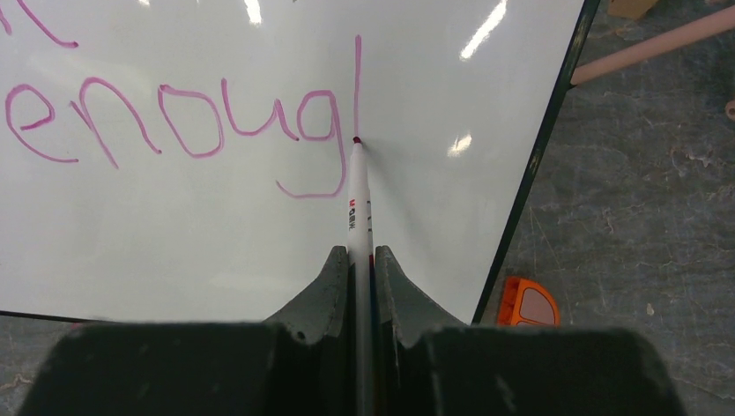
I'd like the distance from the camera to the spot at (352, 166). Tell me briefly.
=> 17 cm, roughly.
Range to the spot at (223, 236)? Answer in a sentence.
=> Its depth is about 24 cm.
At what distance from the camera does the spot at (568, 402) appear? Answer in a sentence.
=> That's 3 cm.
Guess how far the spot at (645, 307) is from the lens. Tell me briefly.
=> About 33 cm from the camera.
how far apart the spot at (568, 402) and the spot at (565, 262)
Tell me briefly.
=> 35 cm or so.
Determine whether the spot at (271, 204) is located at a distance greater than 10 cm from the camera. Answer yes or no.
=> yes
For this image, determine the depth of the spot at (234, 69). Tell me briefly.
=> Roughly 17 cm.
